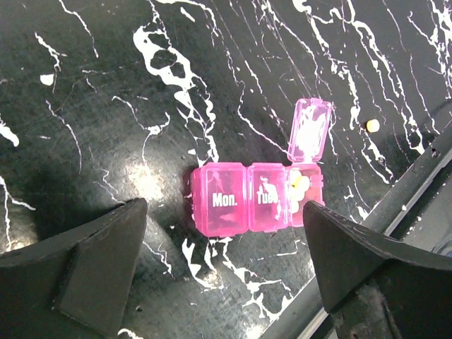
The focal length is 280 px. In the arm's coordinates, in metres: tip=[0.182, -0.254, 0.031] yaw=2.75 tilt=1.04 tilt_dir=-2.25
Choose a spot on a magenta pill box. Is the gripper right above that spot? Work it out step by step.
Magenta pill box: at (239, 199)
Going straight down, the gripper lands at: (223, 207)
Gap right in the image ≈ 0.009 m
Gap up in the image ≈ 0.005 m
Image right, in the arm's axes = (cos(yaw), sin(yaw)) = (cos(2.75), sin(2.75)) = (-0.924, 0.382)
Image up, in the arm's axes = (-sin(yaw), cos(yaw)) = (-0.382, -0.924)
Move = gap right * image right + gap up * image up = 0.009 * (-0.924, 0.382) + 0.005 * (-0.382, -0.924) = (-0.010, -0.001) m
Goal = tip + move = (0.182, -0.254) + (-0.010, -0.001) = (0.172, -0.255) m
Length of the move = sqrt((-0.010)^2 + (-0.001)^2) = 0.010 m
Lined up (within 0.02 m)? 0.010 < 0.02, so yes
